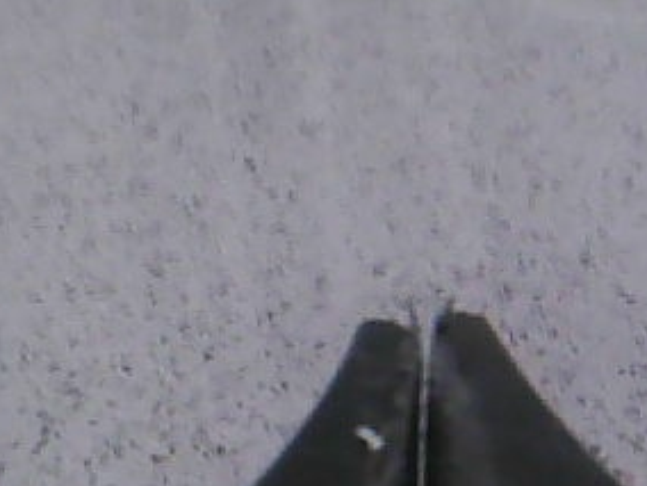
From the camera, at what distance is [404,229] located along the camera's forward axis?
10.55 inches

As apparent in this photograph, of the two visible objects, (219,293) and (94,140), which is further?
(94,140)

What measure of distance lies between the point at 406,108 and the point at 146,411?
0.418ft

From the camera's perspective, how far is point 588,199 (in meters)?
0.27

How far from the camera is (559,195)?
0.885ft

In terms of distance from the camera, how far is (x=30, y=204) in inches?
11.88

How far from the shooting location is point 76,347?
0.25m

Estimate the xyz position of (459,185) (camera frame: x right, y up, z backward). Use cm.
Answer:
(3.4, 1.4, -28.0)

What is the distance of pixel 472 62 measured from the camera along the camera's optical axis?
0.34 m

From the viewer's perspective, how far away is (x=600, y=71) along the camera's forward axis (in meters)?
0.32

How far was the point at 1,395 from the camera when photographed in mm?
240

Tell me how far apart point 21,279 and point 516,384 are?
0.631 ft

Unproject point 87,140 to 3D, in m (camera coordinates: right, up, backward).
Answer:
(-0.068, 0.030, -0.327)

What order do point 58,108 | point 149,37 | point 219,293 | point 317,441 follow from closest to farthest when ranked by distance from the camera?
1. point 317,441
2. point 219,293
3. point 58,108
4. point 149,37

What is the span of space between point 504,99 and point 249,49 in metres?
0.10

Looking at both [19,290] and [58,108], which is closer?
[19,290]

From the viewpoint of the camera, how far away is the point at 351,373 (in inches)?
4.32

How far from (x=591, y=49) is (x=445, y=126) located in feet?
0.20

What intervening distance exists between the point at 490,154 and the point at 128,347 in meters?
0.11

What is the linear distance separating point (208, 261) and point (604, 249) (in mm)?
93

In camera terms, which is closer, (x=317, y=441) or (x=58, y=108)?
(x=317, y=441)

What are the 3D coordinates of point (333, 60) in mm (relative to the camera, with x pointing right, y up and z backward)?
(3, 58, -350)

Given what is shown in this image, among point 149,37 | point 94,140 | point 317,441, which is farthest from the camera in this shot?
point 149,37
